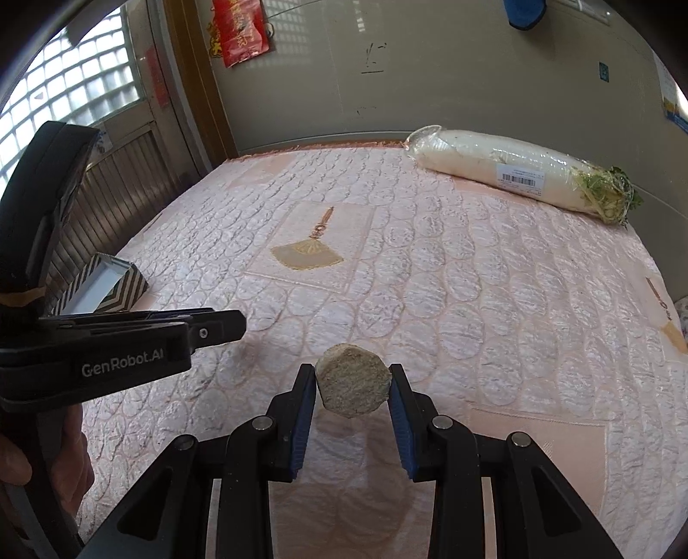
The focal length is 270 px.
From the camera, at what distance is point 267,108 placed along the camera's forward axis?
558 millimetres

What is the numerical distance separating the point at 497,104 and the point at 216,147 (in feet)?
2.48

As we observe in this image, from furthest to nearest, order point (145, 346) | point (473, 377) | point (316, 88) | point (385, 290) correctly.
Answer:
point (316, 88) > point (385, 290) > point (473, 377) > point (145, 346)

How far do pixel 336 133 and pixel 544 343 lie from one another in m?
0.66

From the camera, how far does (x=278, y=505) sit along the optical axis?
0.10m

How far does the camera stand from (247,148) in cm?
68.0

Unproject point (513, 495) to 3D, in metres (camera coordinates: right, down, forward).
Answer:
(0.044, 0.050, 0.045)

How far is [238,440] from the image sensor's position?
2.62 inches

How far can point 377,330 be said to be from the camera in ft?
0.56

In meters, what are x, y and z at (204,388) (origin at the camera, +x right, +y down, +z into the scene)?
(-0.097, 0.057, 0.159)

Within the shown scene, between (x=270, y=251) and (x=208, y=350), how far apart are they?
4.50 inches

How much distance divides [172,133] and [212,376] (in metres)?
0.72

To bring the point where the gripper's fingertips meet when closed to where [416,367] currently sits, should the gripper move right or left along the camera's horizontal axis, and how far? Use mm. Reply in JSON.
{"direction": "right", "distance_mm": 41}

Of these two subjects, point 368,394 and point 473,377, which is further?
point 473,377

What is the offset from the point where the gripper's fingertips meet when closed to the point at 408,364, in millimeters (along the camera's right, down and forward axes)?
(36, -1, 21)

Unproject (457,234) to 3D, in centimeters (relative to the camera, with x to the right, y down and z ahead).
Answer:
(10.3, -6.6, 22.3)

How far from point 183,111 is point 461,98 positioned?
0.71m

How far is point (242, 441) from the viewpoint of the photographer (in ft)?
0.22

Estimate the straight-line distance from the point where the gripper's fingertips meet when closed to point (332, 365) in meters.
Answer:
0.02

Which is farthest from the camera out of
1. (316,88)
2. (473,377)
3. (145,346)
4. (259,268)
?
(316,88)

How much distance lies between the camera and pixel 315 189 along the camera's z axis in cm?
32.8

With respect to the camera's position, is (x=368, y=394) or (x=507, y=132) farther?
(x=507, y=132)

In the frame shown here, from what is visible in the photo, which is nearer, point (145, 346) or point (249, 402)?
point (145, 346)

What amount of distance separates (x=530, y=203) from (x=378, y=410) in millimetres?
289

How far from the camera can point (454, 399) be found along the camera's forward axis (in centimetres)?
13.1

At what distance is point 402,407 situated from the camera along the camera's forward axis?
0.09m

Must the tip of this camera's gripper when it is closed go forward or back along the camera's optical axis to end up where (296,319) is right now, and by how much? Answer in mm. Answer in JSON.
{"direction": "forward", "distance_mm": 58}
